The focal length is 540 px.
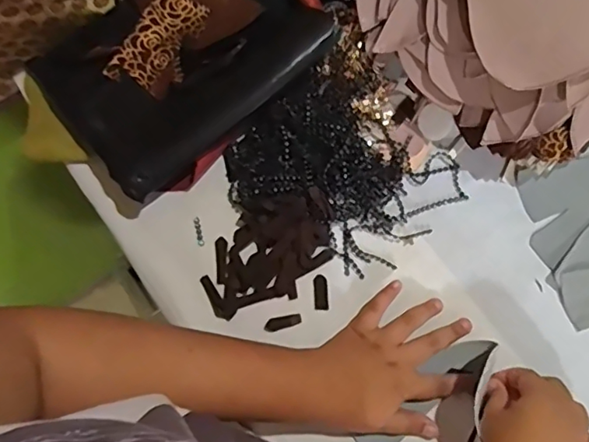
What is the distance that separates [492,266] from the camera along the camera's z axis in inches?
19.07

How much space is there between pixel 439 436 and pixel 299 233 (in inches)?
8.19

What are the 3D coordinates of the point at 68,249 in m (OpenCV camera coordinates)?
(-0.404, 0.050, 1.000)

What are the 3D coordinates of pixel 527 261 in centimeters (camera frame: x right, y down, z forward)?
(21.6, 3.8, 48.3)

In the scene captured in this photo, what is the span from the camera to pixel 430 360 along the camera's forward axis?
1.507 ft

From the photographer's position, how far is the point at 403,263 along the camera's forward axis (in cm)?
48.6

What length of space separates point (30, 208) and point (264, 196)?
0.579m

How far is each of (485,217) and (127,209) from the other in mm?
337

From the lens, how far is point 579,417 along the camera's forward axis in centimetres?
39.9

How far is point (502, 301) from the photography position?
47.6cm

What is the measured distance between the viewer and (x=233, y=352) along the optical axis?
397 mm

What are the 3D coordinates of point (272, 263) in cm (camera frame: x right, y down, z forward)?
(-1.8, 3.8, 48.1)

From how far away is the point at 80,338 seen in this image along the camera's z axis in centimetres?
34.6

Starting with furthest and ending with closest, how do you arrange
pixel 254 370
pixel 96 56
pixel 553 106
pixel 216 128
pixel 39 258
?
pixel 39 258 > pixel 96 56 > pixel 216 128 > pixel 553 106 > pixel 254 370

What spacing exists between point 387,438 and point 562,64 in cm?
33.6

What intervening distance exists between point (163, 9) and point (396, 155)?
0.901ft

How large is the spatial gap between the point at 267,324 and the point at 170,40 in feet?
0.959

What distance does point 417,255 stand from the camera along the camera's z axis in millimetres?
488

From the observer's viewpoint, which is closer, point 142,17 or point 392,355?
point 392,355

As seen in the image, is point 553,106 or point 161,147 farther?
point 161,147

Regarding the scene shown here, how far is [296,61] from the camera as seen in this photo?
0.502 meters

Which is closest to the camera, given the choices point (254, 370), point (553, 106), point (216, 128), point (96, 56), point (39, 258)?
point (254, 370)

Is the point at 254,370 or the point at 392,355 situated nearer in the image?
the point at 254,370
